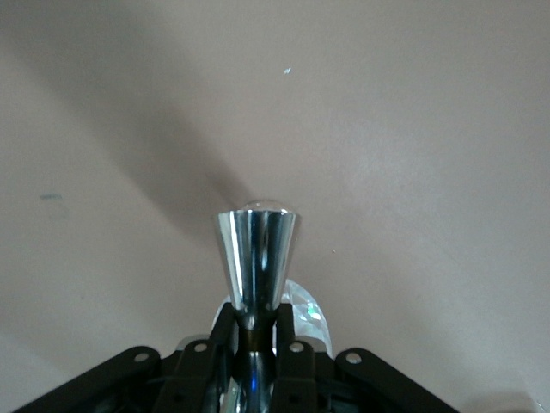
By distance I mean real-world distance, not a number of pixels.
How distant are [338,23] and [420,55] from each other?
75mm

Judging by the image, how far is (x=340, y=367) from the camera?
4.21 inches

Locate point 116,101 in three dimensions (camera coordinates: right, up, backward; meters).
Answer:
(-0.135, 0.091, -0.278)

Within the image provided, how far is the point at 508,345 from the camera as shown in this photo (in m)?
0.439

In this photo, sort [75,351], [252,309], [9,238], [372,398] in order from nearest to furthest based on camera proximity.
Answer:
[372,398]
[252,309]
[9,238]
[75,351]

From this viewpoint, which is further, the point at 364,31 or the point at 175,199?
the point at 175,199

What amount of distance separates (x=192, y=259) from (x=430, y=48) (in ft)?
0.966

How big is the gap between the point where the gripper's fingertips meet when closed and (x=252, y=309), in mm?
35

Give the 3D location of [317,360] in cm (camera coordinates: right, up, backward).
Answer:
(1.4, -5.3, -11.8)

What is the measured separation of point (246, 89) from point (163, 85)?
0.068 metres

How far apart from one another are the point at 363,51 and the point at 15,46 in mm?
273

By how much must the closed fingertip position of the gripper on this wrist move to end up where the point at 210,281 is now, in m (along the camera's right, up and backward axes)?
(-0.064, -0.016, -0.200)

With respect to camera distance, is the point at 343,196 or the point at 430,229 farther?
the point at 430,229

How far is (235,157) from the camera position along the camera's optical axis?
0.305m

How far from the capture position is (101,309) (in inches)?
14.63

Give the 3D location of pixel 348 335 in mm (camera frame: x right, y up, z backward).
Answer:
(88, -155, -413)

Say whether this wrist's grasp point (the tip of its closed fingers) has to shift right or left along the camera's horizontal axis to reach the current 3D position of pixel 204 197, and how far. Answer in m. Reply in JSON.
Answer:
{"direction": "left", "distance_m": 0.060}

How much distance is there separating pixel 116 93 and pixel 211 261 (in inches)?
7.19

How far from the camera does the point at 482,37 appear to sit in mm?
272

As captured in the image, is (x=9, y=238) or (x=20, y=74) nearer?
(x=20, y=74)

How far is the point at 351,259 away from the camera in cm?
36.2

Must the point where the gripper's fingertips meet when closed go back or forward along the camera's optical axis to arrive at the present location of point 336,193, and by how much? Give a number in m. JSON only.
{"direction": "forward", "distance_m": 0.162}

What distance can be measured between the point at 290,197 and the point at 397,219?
115 mm

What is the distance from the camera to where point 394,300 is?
392 millimetres

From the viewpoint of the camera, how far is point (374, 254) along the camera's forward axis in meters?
0.361

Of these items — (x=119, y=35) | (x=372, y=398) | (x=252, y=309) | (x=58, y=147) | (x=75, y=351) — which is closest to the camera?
(x=372, y=398)

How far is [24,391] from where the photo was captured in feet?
1.380
